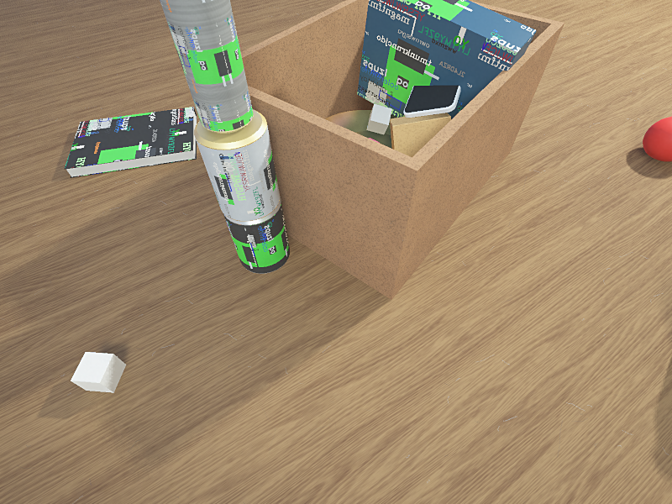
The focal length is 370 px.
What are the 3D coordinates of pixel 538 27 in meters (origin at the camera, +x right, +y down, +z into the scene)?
(0.289, -0.321, 0.534)

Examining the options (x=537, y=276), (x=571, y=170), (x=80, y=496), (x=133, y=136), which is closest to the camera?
(x=80, y=496)

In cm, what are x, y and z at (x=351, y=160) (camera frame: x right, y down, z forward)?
(1.6, -9.3, 37.7)

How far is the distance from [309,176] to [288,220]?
0.392 feet

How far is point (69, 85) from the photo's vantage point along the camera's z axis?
0.877 meters

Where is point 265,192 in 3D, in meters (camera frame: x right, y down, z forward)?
(-0.080, -0.067, 0.422)

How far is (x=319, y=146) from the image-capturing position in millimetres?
396

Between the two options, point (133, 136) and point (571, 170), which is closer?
point (571, 170)

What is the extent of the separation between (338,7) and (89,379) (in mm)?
600

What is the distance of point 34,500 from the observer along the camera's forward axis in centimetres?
36.9

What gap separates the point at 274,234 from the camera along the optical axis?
0.481m

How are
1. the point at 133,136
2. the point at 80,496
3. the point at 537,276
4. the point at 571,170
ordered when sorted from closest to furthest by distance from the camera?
the point at 80,496 → the point at 537,276 → the point at 571,170 → the point at 133,136

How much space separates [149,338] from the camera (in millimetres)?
474

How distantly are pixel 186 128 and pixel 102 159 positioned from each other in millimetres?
158

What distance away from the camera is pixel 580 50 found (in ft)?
3.109

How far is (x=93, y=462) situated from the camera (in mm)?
389

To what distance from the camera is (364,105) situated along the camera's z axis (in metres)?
0.757

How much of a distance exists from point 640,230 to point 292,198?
0.531 meters

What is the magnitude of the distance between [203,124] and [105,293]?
30.2 cm

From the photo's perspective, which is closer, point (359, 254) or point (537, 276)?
point (359, 254)

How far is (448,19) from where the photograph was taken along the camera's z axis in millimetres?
443

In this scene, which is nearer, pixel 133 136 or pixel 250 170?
pixel 250 170

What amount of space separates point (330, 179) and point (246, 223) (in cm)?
11.6
